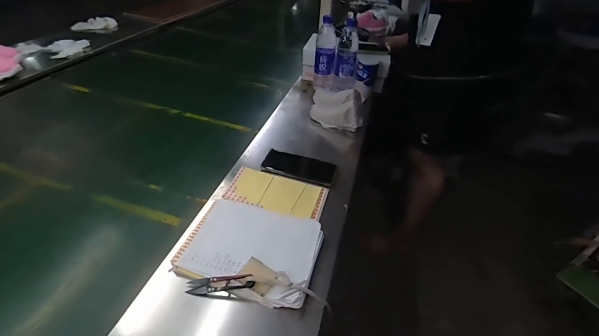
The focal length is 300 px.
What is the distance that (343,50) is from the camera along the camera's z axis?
2.997ft

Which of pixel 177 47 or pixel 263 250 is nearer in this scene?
pixel 263 250

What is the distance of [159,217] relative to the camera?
58.9cm

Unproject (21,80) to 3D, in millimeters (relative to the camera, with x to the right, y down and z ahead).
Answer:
(-827, -261, 901)

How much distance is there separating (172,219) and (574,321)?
1496 millimetres

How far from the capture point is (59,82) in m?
0.90

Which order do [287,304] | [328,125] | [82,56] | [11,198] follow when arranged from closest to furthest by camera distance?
1. [287,304]
2. [11,198]
3. [328,125]
4. [82,56]

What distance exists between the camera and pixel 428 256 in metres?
1.53

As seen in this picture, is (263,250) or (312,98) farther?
(312,98)

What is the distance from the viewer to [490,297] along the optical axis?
1411 mm

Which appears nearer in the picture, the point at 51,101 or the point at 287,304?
the point at 287,304

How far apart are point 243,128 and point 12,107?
2.017ft

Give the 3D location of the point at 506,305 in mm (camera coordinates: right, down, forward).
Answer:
(934, 618, 1365)

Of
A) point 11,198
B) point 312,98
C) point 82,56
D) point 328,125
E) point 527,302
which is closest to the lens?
point 11,198

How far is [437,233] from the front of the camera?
1522mm

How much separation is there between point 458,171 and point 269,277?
133.6 centimetres

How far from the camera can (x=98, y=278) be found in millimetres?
885

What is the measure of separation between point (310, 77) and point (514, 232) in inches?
42.78

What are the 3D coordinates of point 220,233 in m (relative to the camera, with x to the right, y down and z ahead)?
(-0.138, 0.113, 0.526)

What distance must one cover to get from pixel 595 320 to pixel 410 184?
81.5 centimetres

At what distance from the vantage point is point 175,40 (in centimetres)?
135.6

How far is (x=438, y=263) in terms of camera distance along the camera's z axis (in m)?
1.50

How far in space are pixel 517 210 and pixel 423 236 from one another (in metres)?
0.43
